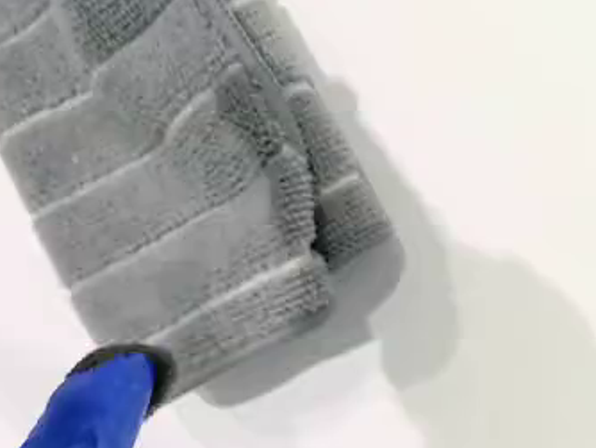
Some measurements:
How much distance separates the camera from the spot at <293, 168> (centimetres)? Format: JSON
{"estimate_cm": 16.9}
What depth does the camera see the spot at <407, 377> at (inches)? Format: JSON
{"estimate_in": 7.3}
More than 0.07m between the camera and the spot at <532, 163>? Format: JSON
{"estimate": true}
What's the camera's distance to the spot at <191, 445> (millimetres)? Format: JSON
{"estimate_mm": 205}
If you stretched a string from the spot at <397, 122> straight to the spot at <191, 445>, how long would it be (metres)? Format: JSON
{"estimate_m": 0.096}
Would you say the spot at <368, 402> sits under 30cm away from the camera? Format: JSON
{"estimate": true}
